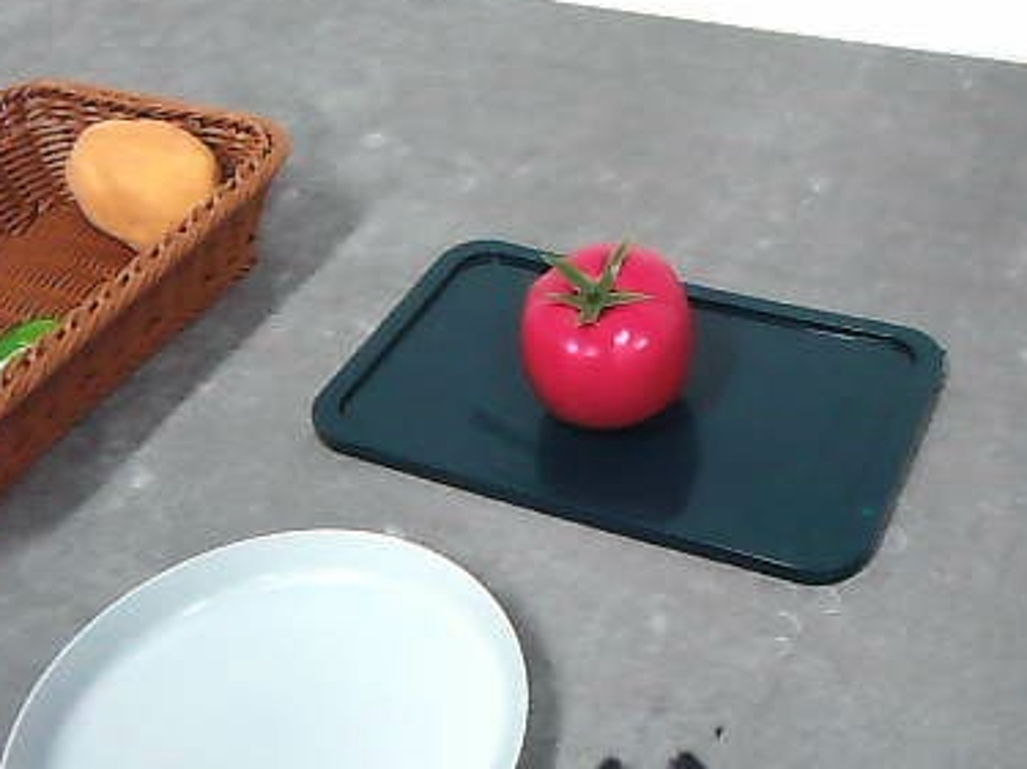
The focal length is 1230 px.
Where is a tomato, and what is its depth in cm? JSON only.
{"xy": [606, 337], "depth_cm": 51.3}
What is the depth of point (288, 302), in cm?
64.1
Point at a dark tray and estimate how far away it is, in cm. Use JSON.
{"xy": [828, 469], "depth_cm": 53.3}
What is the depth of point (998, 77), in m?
0.758
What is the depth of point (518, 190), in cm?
70.2
